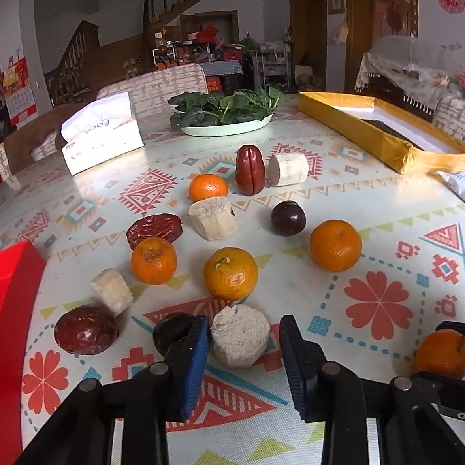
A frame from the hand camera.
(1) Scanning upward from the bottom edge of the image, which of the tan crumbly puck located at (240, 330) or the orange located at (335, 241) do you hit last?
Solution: the orange
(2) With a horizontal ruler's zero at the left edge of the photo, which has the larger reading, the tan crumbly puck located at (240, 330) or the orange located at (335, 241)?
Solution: the orange
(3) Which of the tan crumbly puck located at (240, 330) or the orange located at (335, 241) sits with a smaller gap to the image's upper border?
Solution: the orange
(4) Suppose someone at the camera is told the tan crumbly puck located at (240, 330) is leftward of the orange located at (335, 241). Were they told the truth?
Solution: yes
